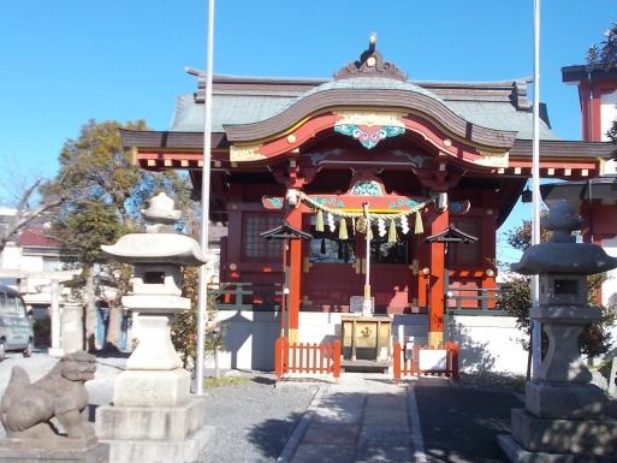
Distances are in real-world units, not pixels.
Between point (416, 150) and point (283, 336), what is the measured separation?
5118 millimetres

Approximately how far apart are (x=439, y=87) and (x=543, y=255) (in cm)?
1296

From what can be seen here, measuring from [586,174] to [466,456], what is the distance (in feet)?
29.9

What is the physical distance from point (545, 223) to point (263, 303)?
8315mm

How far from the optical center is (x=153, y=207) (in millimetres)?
7275

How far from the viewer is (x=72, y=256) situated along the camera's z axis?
20887 mm

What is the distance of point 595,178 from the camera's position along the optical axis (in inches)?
553

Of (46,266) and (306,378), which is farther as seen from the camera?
(46,266)

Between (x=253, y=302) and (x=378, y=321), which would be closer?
(x=378, y=321)

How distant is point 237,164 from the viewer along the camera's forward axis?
13465 mm

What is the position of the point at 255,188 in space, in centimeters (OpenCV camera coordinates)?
(-142, -116, 1603)

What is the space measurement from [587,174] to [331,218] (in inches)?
235

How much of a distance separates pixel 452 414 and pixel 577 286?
2.98m

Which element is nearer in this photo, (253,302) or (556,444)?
(556,444)

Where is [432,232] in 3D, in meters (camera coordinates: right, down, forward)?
(2.76, 0.03, 13.01)

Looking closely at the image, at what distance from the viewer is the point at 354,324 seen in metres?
12.2

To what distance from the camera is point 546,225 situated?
22.7 feet

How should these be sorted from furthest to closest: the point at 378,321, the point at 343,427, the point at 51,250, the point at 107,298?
1. the point at 51,250
2. the point at 107,298
3. the point at 378,321
4. the point at 343,427

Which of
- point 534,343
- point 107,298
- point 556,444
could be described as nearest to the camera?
point 556,444

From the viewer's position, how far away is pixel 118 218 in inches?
808

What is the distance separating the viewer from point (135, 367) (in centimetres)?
677

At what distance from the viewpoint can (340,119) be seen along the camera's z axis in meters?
12.6

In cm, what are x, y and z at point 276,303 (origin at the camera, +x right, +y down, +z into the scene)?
(-78, 174, 1421)
